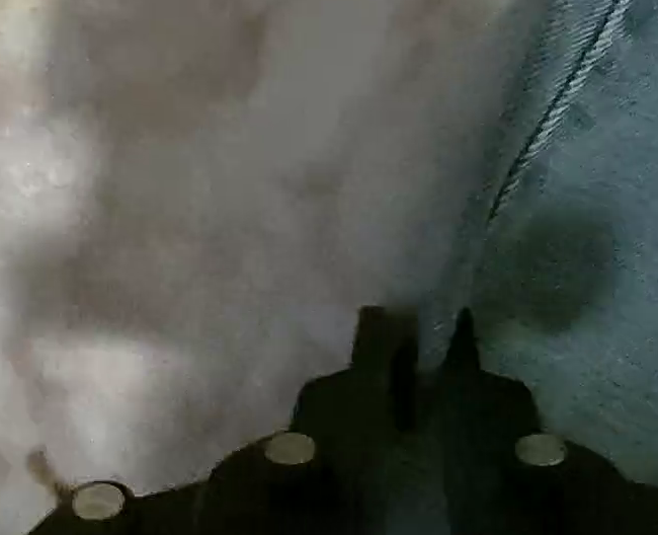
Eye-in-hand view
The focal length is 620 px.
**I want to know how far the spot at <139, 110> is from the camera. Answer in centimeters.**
about 12.0 cm

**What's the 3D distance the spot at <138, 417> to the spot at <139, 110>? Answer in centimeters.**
about 6.4 cm

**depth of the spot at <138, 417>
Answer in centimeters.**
about 12.7 cm

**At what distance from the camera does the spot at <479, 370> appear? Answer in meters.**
about 0.103 m

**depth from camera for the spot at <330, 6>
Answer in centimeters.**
about 11.9 cm

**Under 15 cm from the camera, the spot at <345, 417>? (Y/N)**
Y

